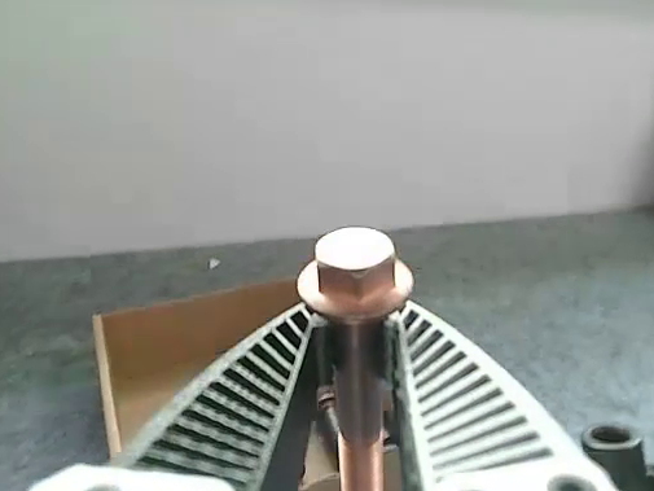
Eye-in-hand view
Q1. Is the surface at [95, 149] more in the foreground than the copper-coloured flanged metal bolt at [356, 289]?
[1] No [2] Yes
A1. 1

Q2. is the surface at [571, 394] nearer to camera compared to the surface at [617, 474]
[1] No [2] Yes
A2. 1

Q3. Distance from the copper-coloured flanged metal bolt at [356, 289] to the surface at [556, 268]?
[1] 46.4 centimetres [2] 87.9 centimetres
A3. 1

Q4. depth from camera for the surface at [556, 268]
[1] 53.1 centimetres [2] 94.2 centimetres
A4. 1

